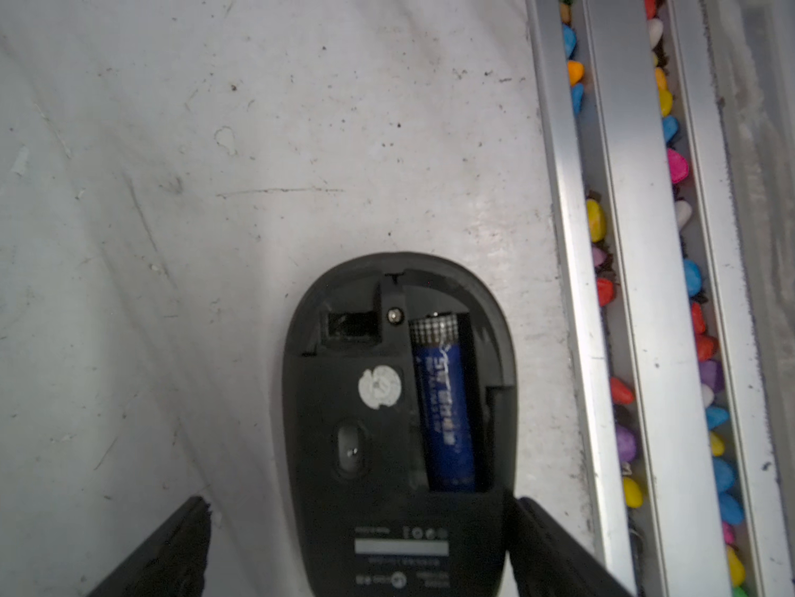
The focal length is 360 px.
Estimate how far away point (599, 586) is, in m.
0.07
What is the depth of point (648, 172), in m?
0.12
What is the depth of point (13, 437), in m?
0.12
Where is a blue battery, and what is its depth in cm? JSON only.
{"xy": [434, 331], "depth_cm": 9.3}
